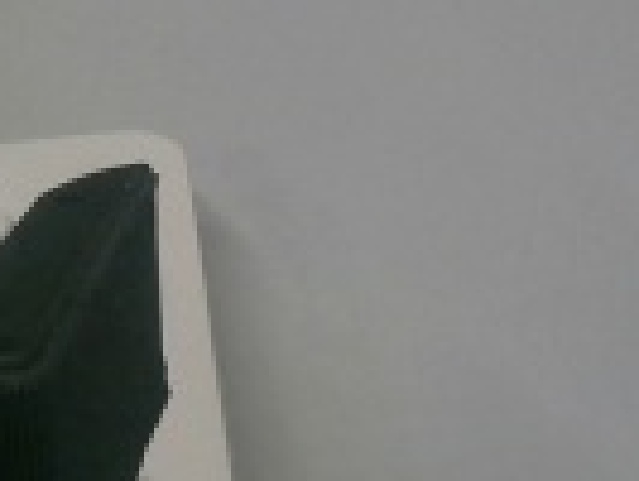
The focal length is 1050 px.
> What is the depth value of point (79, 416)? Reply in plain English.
Looks like 7.4 cm.
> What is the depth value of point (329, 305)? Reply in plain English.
Looks like 27.8 cm.
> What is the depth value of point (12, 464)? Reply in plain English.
Looks like 6.9 cm.
